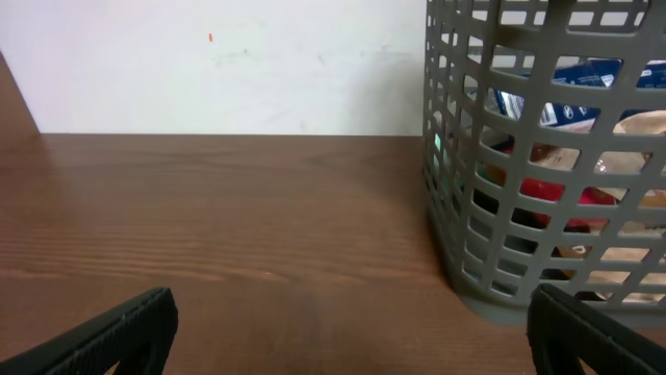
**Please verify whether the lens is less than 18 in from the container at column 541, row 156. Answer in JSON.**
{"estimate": true}

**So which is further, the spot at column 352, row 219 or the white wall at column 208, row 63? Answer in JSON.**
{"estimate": "white wall at column 208, row 63"}

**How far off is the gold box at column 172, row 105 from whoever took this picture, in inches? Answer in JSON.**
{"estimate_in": null}

